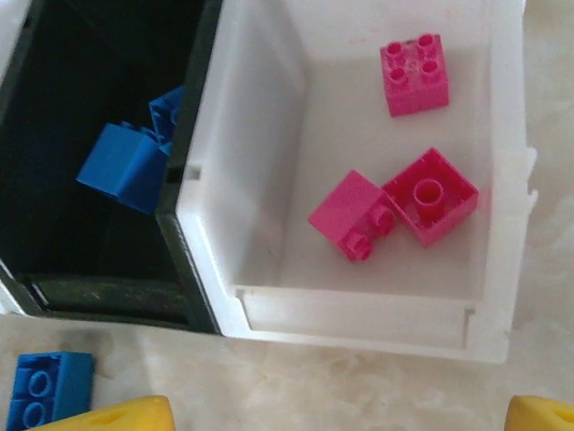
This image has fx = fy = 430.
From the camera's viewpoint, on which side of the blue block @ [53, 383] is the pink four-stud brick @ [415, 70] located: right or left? right
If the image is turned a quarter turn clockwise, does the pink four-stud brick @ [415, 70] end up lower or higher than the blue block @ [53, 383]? lower
